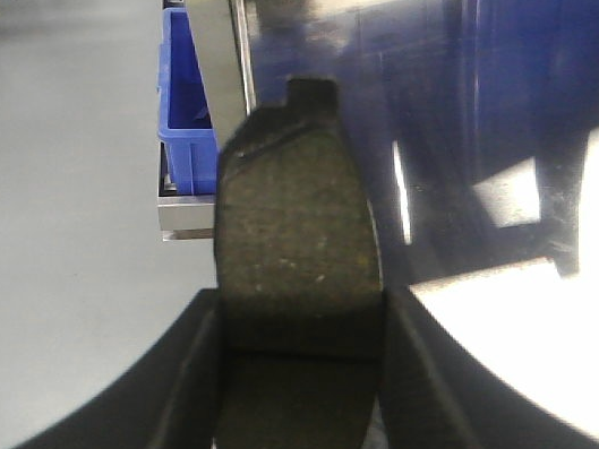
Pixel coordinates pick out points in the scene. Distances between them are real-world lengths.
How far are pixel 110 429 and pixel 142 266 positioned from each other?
48.09 inches

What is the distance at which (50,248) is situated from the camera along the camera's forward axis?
129.2 centimetres

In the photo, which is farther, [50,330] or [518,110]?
[50,330]

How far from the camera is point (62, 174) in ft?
4.678

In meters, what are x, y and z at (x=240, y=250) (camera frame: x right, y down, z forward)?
(-0.012, 0.005, 0.113)

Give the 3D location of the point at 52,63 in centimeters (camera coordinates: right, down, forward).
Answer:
(-75.6, -49.3, 169.5)

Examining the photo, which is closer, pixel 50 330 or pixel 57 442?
pixel 57 442

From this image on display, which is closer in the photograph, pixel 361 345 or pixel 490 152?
pixel 361 345

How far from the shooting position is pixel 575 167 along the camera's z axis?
0.395m

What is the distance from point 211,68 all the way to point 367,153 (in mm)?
275

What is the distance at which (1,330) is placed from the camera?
3.891ft

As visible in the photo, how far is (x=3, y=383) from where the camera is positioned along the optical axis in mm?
1152

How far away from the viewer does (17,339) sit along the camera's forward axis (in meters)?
1.172

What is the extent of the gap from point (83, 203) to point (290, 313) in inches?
53.32

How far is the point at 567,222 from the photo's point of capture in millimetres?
355

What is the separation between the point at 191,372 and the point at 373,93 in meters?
0.402

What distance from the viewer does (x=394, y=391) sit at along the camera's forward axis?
11.2cm
